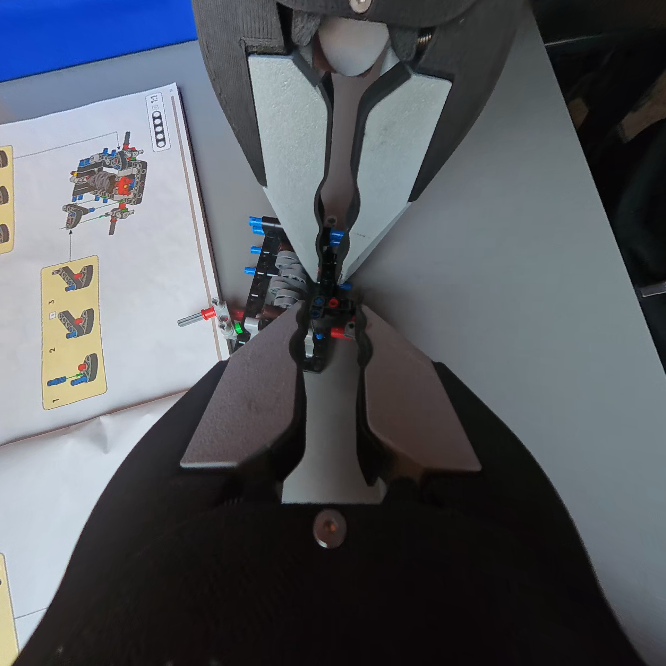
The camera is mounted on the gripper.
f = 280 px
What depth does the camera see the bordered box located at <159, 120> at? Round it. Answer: 0.23 metres
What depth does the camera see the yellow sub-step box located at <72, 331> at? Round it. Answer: 0.18 metres
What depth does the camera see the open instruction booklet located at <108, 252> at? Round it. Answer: 0.20 metres
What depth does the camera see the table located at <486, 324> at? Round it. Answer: 0.18 metres
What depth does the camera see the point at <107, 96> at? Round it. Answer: 0.24 metres
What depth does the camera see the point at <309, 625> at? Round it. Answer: 0.04 metres
